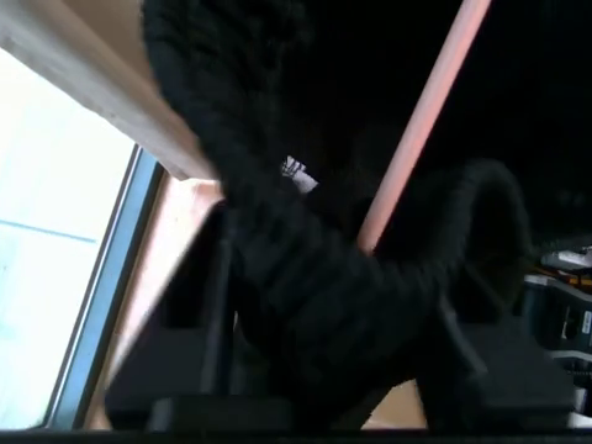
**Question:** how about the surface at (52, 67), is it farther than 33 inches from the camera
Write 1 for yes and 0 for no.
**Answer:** 0

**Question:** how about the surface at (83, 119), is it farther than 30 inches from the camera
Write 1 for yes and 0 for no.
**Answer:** 1

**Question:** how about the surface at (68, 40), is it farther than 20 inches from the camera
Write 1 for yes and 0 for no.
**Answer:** 0

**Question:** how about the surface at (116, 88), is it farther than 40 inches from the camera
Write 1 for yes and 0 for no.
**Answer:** 0

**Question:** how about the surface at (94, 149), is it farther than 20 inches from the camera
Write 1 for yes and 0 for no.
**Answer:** 1

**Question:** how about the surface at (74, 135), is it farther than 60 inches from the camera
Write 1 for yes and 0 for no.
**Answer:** 0

